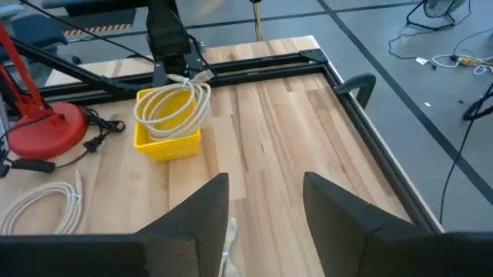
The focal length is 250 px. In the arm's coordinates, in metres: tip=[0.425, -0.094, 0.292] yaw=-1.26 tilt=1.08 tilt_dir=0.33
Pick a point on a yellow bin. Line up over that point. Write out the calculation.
Yellow bin: pixel (171, 149)
Where the gripper would land: below the picture
Error right in the picture ≈ -0.153 m
Error up in the picture ≈ 0.230 m
Picture right, in the arm's axes = (cos(yaw), sin(yaw)) = (cos(-1.26), sin(-1.26)) = (0.306, -0.952)
Picture up, in the arm's axes = (-sin(yaw), cos(yaw)) = (0.952, 0.306)
Move = error right × picture right + error up × picture up = -0.153 × (0.306, -0.952) + 0.230 × (0.952, 0.306) = (0.172, 0.216) m
New position = tip + move = (0.425, -0.094) + (0.172, 0.216) = (0.597, 0.122) m
Distance to move = √(0.172² + 0.216²) = 0.276 m
Already lined up (within 0.02 m)? 0.276 ≥ 0.02, so no
